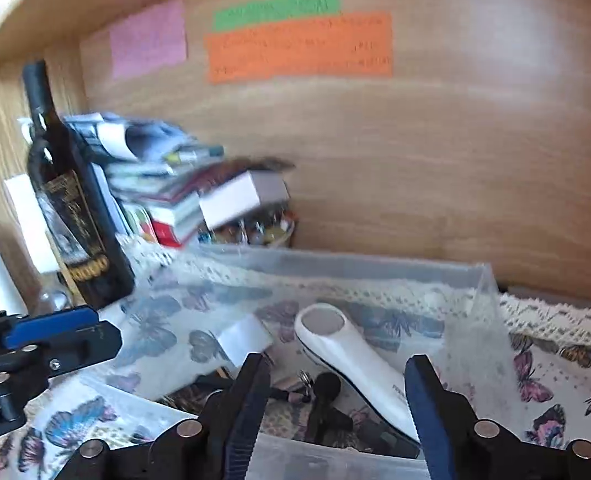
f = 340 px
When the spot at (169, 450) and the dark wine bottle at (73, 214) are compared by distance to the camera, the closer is the spot at (169, 450).
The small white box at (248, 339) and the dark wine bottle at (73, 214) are 0.225 metres apart.
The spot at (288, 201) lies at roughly 0.390 metres from the camera.
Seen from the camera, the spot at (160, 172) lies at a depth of 0.324 metres.
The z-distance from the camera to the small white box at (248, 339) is 0.236 metres.
